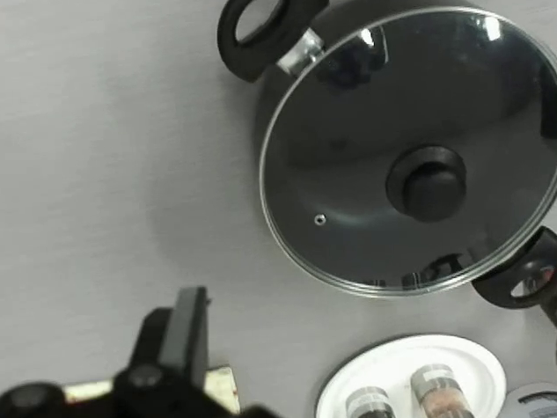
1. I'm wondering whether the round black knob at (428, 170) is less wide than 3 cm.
no
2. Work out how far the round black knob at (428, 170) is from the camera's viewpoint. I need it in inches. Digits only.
18.3
